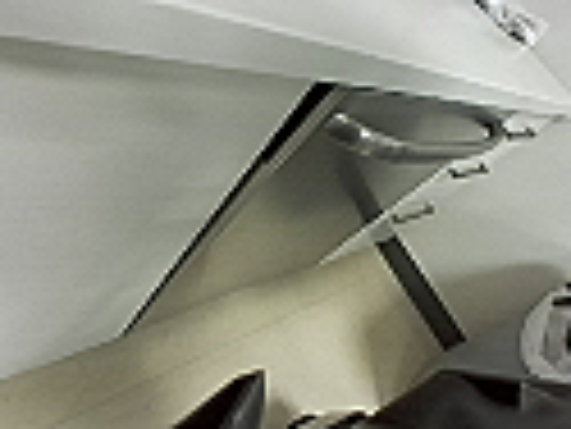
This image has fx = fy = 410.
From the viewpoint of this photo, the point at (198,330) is 43 inches away.
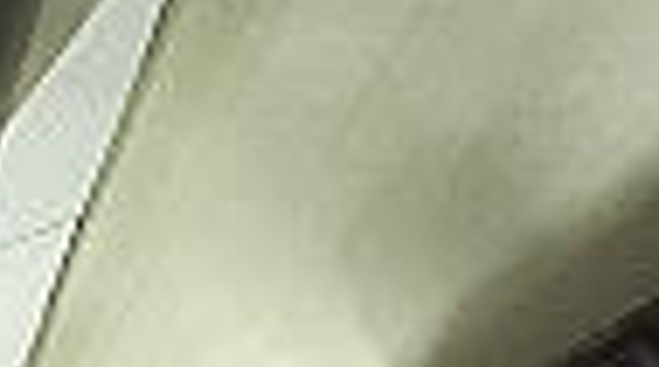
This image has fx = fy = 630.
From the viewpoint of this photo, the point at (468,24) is 27 inches away.
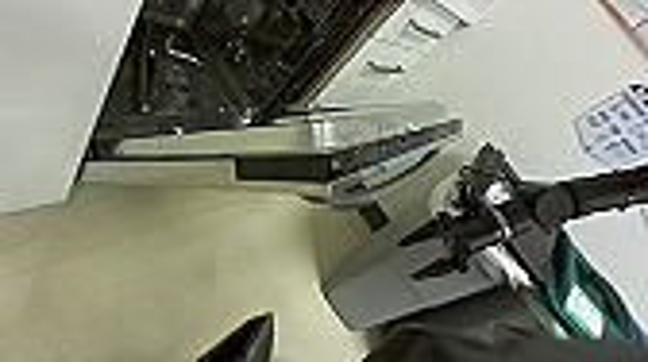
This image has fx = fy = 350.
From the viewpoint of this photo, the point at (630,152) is 43 inches away.
